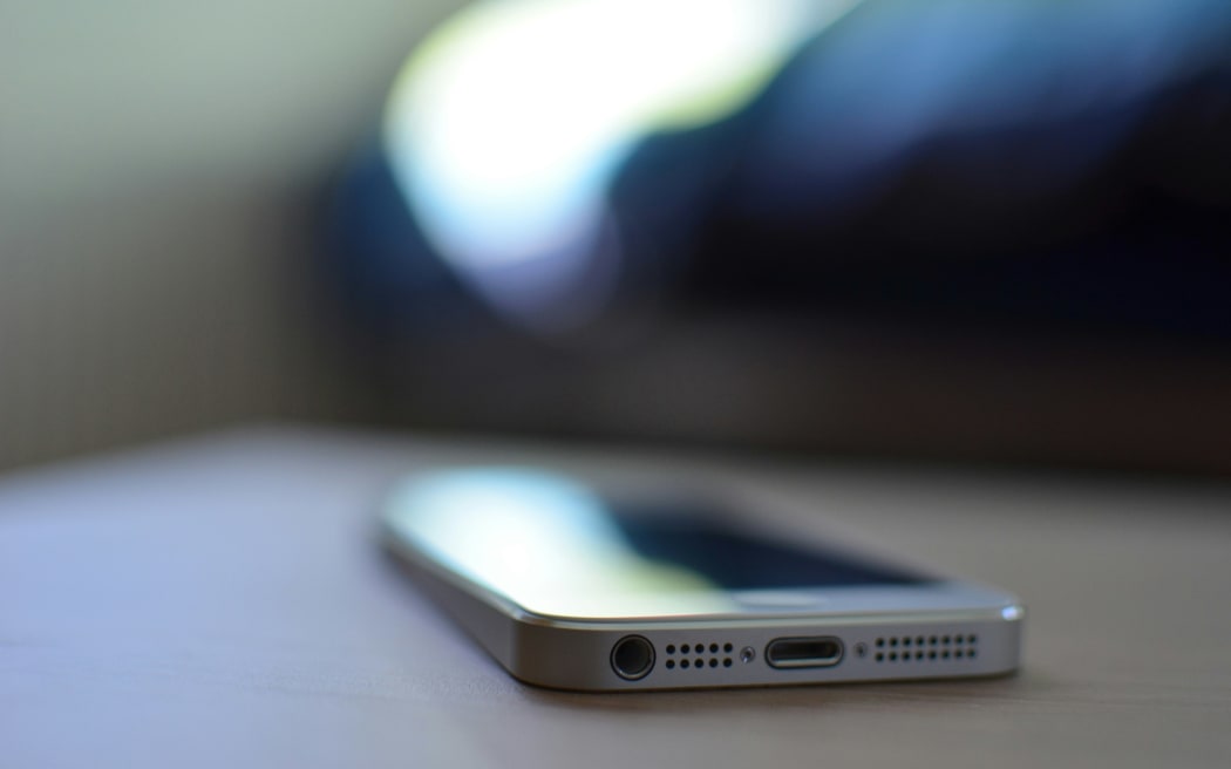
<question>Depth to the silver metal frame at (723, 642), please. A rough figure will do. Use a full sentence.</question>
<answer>The camera sees the silver metal frame at (723, 642) at a depth of 20 centimeters.</answer>
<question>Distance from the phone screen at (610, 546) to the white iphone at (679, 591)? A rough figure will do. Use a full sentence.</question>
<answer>distance from the white iphone at (679, 591) to the phone screen at (610, 546) is roughly 4 centimeters</answer>
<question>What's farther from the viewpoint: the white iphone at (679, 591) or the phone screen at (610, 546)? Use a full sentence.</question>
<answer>Of the white iphone at (679, 591) and the phone screen at (610, 546), the more remote from the camera is the phone screen.</answer>
